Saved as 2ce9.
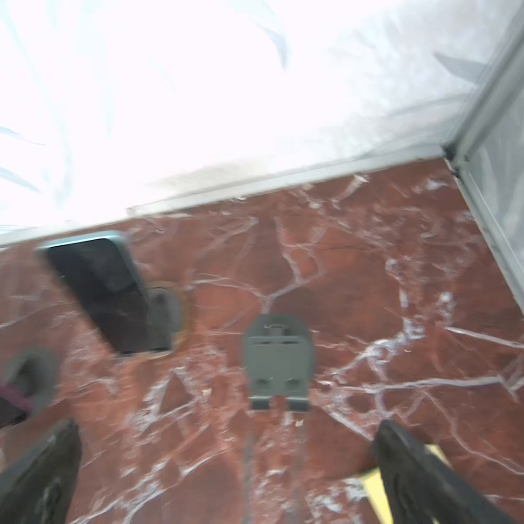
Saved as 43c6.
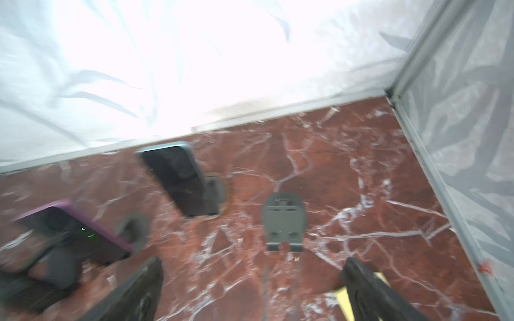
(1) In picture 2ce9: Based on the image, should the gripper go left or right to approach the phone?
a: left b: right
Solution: a
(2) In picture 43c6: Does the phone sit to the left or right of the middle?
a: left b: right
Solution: a
